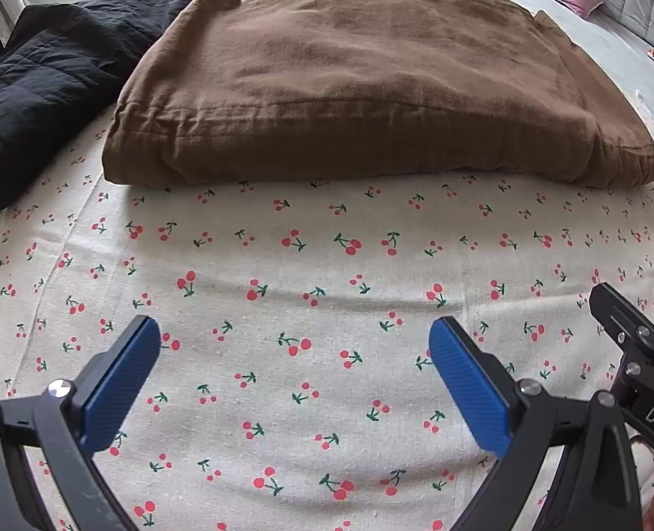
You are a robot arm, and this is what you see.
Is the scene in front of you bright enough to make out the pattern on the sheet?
Yes, the lighting is bright enough to see the pattern clearly.
the depth at the black padded jacket seen at (42, 67)?
22.3cm
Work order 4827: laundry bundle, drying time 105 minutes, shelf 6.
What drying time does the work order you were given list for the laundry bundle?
The work order lists a drying time of 105 minutes.
what depth is point (147, 279) at
18.7cm
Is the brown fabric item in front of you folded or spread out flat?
Folded
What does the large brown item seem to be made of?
It seems to be made of a soft woven fabric, such as linen or cotton.
Work out how far the cherry-print sheet seen at (305, 266) is from the camera's viewpoint.
19.4cm
